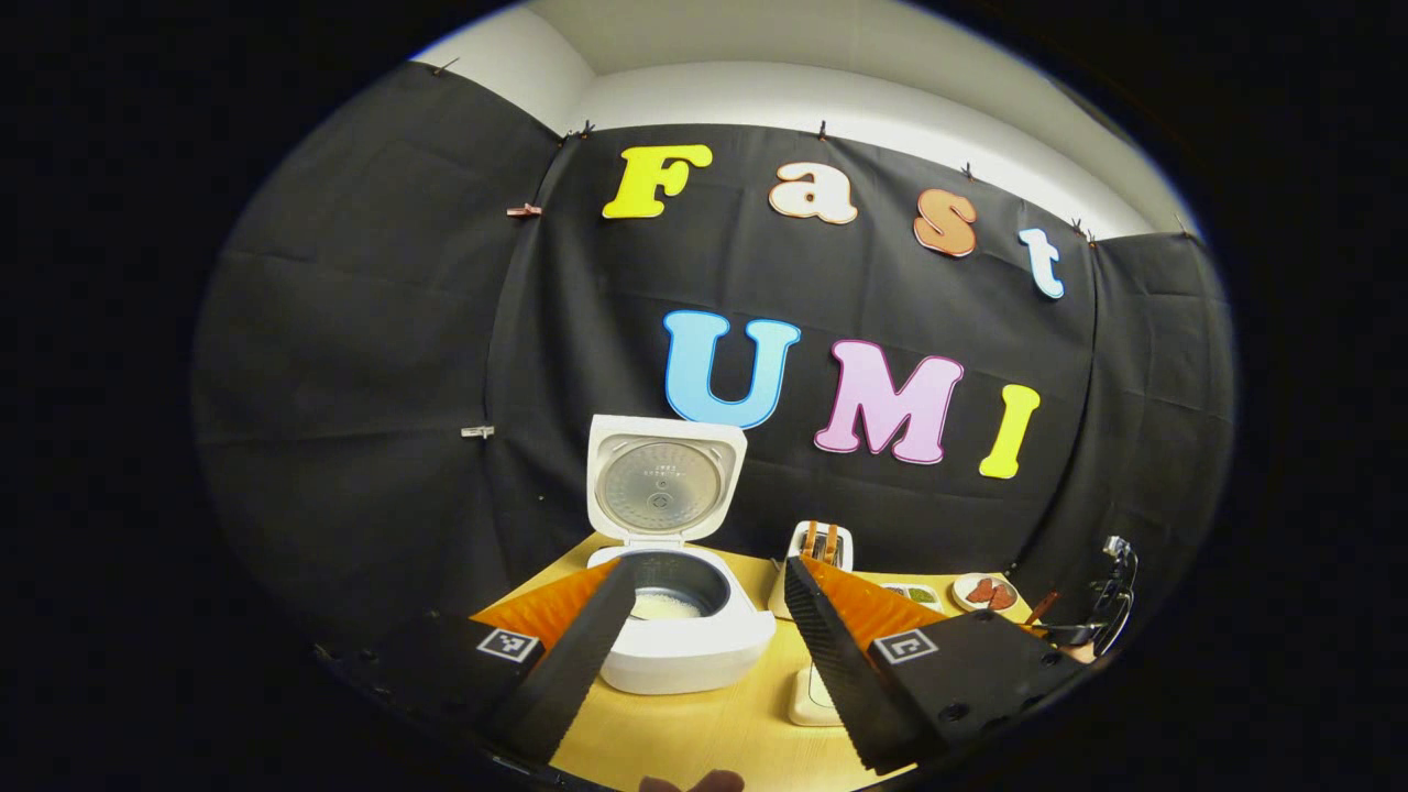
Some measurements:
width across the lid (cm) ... 24
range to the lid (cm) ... 52
